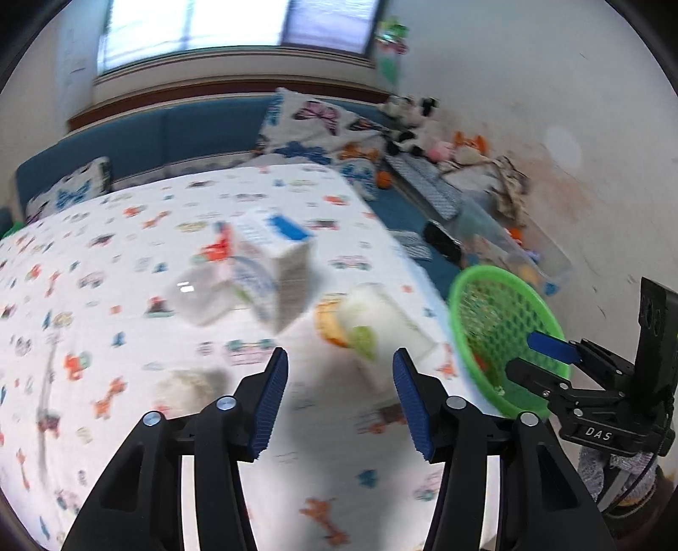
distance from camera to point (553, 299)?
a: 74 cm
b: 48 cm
a

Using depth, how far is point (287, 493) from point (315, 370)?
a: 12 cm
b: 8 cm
a

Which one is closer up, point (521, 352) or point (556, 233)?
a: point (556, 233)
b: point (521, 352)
b

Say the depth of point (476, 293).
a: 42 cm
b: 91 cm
a

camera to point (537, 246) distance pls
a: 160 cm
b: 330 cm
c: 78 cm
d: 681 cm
c

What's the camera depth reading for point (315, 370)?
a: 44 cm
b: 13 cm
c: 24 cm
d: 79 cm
c

